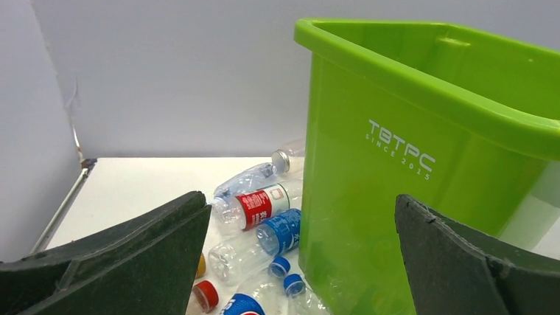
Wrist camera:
If the arm jogs its gripper a bit to the right in the camera image, does that move it toward or away from the bottle located at (246, 251)?
Answer:
away from
If the camera pans steadily, which direction, right or left, makes the bin located at (465, 118) drop out of view soonest?
Answer:
left
